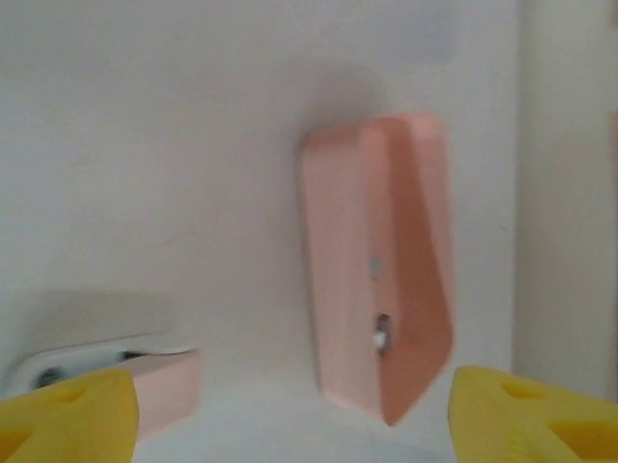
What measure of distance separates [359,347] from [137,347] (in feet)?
0.443

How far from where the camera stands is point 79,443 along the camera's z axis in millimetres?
72

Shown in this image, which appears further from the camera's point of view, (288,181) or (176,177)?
(288,181)

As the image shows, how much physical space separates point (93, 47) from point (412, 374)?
0.288 meters

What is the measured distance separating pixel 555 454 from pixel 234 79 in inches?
8.56

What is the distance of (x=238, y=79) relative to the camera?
0.807ft

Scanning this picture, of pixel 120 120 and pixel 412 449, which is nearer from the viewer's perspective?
pixel 120 120

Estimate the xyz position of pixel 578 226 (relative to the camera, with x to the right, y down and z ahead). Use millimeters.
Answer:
(390, -8, 751)

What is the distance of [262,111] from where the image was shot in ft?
0.863

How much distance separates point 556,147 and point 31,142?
77.1 centimetres

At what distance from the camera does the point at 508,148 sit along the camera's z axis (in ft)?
2.330

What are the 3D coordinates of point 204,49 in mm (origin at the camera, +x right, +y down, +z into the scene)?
(-48, -84, 227)

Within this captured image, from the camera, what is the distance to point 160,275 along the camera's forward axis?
0.690 ft

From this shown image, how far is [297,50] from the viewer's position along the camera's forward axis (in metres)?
0.287

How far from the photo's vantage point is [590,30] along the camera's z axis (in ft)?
2.478

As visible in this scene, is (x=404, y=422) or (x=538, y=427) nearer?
(x=538, y=427)

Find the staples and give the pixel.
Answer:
[383, 335]

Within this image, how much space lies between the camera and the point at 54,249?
0.171m
